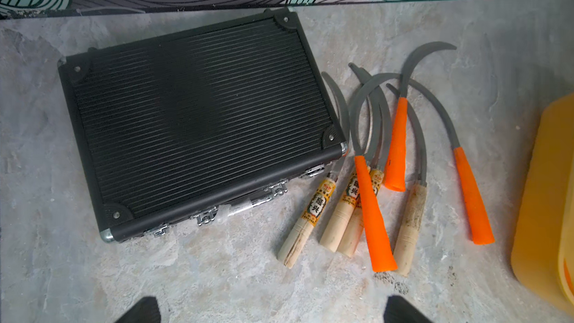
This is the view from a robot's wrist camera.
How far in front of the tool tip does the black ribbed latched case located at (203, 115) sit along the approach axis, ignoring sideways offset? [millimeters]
208 millimeters

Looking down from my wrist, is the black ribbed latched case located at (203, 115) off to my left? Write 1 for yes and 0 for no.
1

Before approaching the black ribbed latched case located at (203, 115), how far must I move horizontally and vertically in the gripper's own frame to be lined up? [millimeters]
left 79 millimeters, up 22 millimeters

